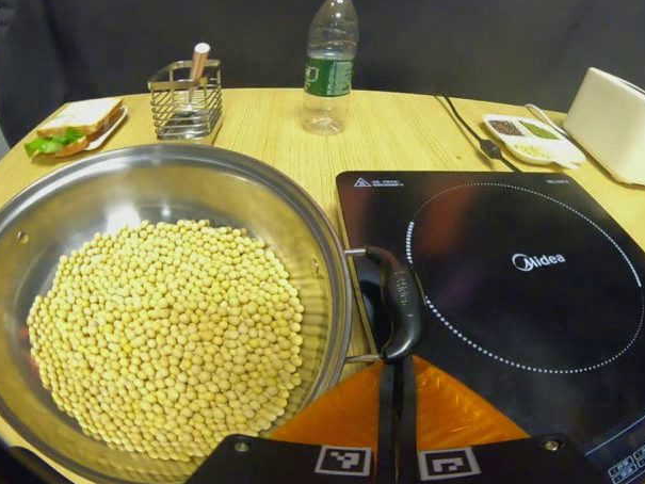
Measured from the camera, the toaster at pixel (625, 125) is 14.3 inches away.
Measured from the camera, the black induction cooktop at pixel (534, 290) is 7.5 inches away.
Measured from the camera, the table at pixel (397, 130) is 19.6 inches away.
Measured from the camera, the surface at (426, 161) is 16.9 inches away.
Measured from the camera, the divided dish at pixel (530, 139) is 17.5 inches away.
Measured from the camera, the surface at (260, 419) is 6.4 inches away.
